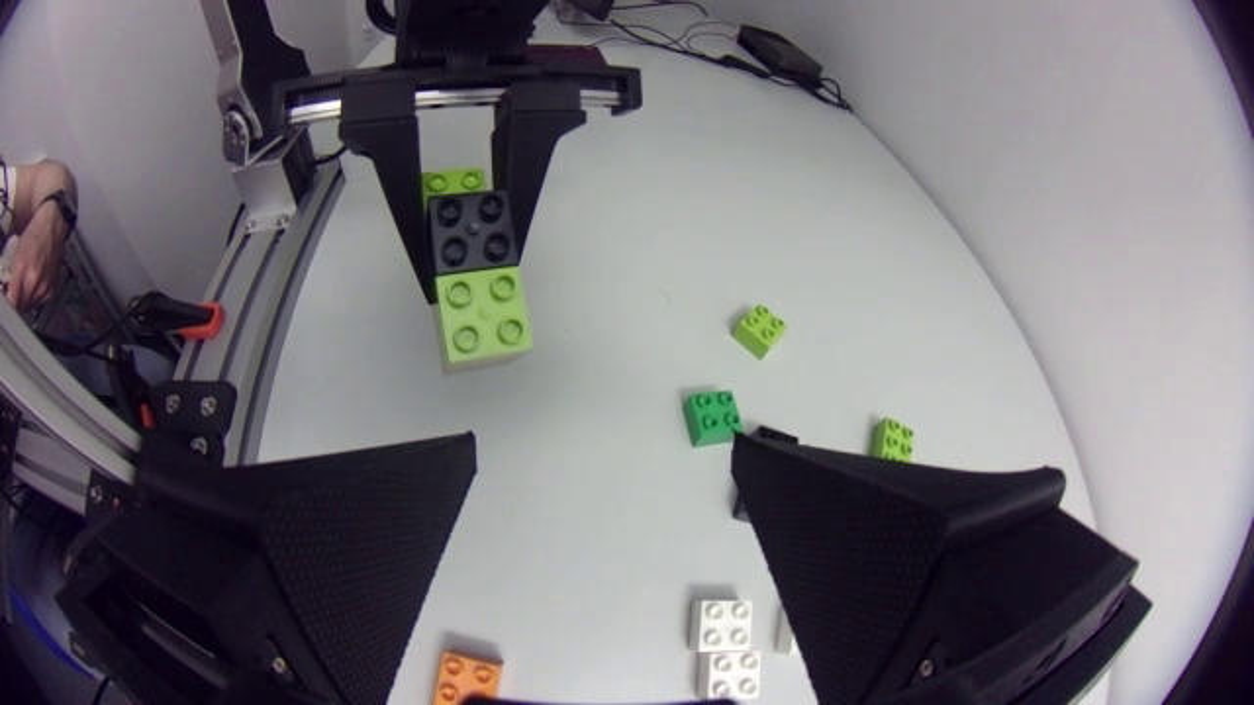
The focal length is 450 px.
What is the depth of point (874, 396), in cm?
33.5
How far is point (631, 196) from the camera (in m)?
0.442
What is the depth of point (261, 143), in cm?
26.8
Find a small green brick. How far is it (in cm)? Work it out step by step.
Location: (481, 310)
Edges: (477, 270), (488, 360)
Size in the image = sqrt((488 - 477)^2 + (360 - 270)^2) = 91 px
Actual size: about 3.2 cm
Distance = focal length * actual size / size in the image = 450 * 3.2 / 91 = 15.8 cm
